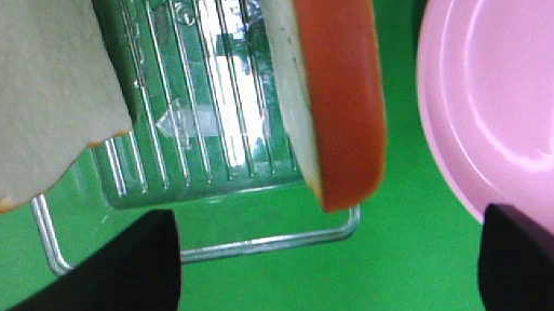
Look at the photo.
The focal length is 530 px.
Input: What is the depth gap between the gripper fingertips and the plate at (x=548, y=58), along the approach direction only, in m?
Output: 0.148 metres
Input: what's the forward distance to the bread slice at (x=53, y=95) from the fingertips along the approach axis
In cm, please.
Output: 8.7 centimetres
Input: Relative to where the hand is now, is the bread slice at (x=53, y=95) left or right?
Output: left
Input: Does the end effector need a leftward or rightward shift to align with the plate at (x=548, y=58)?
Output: right
